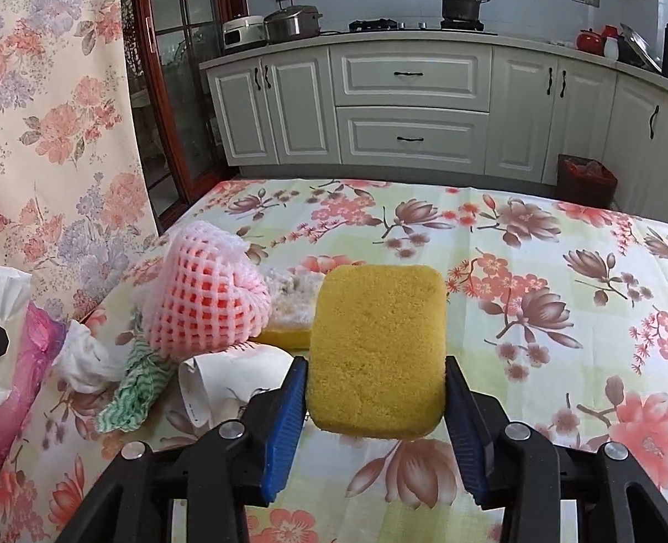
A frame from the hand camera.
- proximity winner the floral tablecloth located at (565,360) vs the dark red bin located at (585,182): floral tablecloth
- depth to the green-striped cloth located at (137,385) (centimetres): 20.6
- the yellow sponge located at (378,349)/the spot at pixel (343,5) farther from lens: spot at pixel (343,5)
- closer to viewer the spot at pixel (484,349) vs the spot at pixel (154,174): spot at pixel (484,349)
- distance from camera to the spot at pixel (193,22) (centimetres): 159.0
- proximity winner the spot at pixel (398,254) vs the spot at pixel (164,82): spot at pixel (398,254)
